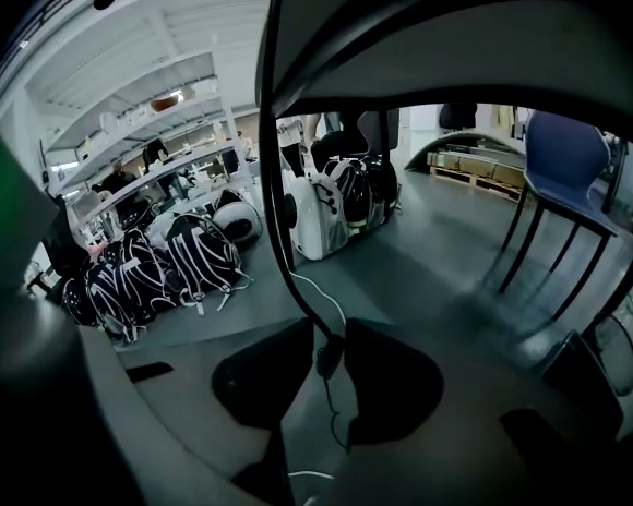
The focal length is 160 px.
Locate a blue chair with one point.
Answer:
[568,161]

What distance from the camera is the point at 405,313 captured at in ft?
1.760

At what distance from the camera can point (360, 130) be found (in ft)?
3.114

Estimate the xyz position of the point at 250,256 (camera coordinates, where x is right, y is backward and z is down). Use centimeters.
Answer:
(-43.4, -105.5, 2.8)

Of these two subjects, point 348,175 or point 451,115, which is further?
point 451,115

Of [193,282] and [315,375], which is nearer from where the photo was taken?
[315,375]

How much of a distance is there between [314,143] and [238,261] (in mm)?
1139

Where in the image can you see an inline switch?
(326, 359)

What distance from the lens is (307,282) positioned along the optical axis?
0.771m

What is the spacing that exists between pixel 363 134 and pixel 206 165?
6.072 metres

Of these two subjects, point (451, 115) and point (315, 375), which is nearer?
point (315, 375)

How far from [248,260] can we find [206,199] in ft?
2.618

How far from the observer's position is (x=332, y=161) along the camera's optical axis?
77.7 centimetres

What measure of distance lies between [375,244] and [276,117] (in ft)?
2.466

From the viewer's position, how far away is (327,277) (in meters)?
0.770

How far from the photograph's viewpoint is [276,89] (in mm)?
280

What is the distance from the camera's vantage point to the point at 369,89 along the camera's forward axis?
0.369m

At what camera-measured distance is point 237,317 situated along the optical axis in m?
0.690

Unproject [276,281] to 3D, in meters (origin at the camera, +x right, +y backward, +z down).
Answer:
(-0.201, -0.824, 0.147)
